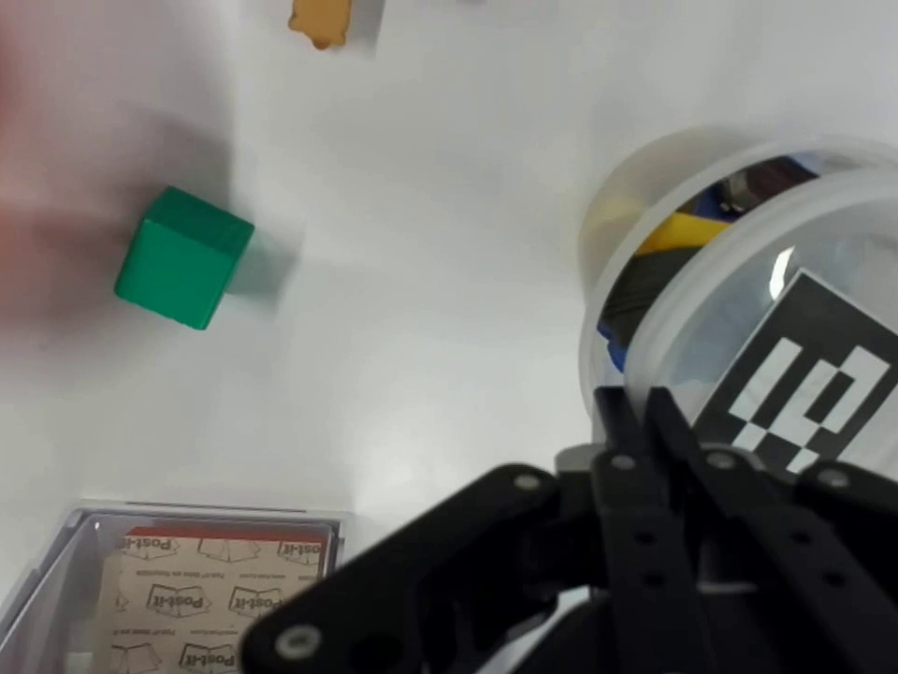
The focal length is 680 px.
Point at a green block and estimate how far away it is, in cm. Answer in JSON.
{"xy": [190, 237], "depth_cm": 21.0}
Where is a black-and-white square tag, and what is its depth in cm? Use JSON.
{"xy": [818, 371], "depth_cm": 18.0}
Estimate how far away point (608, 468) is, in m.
0.127
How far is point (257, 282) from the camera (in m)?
0.248
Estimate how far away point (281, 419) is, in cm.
28.0
